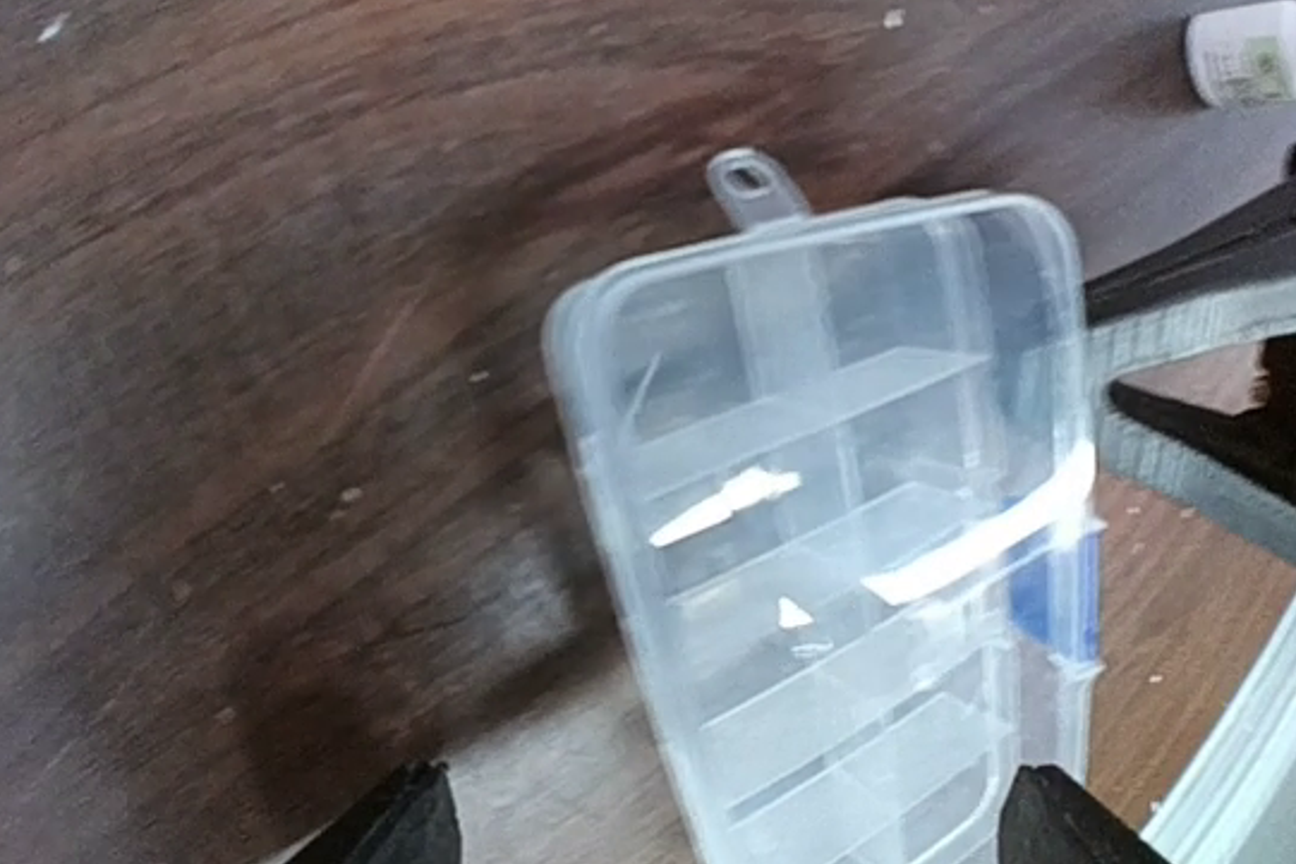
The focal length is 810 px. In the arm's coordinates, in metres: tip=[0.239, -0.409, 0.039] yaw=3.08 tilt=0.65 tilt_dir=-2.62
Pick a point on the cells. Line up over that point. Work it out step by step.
Cells: at (772, 424)
Where the gripper would land: (666, 758)
Error right in the picture ~ 0.012 m
Error up in the picture ~ 0.049 m
Picture right, in the arm's axes = (cos(yaw), sin(yaw)) = (cos(3.08), sin(3.08)) = (-0.998, 0.062)
Picture up, in the arm's axes = (-sin(yaw), cos(yaw)) = (-0.062, -0.998)
Move = error right * picture right + error up * picture up = 0.012 * (-0.998, 0.062) + 0.049 * (-0.062, -0.998) = (-0.015, -0.048) m
Target = tip + move = (0.239, -0.409) + (-0.015, -0.048) = (0.224, -0.457) m
Distance to move = sqrt((-0.015)**2 + (-0.048)**2) = 0.050 m
Lined up to begin with (within 0.02 m)? 0.050 >= 0.02, so no
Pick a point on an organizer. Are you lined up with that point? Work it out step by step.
Organizer: at (834, 542)
Where the gripper would land: (666, 758)
Error right in the picture ~ 0.022 m
Error up in the picture ~ 0.031 m
Picture right, in the arm's axes = (cos(yaw), sin(yaw)) = (cos(3.08), sin(3.08)) = (-0.998, 0.062)
Picture up, in the arm's axes = (-sin(yaw), cos(yaw)) = (-0.062, -0.998)
Move = error right * picture right + error up * picture up = 0.022 * (-0.998, 0.062) + 0.031 * (-0.062, -0.998) = (-0.024, -0.030) m
Target = tip + move = (0.239, -0.409) + (-0.024, -0.030) = (0.215, -0.439) m
Distance to move = sqrt((-0.024)**2 + (-0.030)**2) = 0.038 m
Lined up (within 0.02 m)? 0.038 >= 0.02, so no
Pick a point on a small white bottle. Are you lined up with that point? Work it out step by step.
Small white bottle: at (1278, 49)
Where the gripper would land: (666, 758)
Error right in the picture ~ 0.167 m
Error up in the picture ~ 0.139 m
Picture right, in the arm's axes = (cos(yaw), sin(yaw)) = (cos(3.08), sin(3.08)) = (-0.998, 0.062)
Picture up, in the arm's axes = (-sin(yaw), cos(yaw)) = (-0.062, -0.998)
Move = error right * picture right + error up * picture up = 0.167 * (-0.998, 0.062) + 0.139 * (-0.062, -0.998) = (-0.175, -0.128) m
Target = tip + move = (0.239, -0.409) + (-0.175, -0.128) = (0.064, -0.537) m
Distance to move = sqrt((-0.175)**2 + (-0.128)**2) = 0.217 m
Lined up (within 0.02 m)? 0.217 >= 0.02, so no
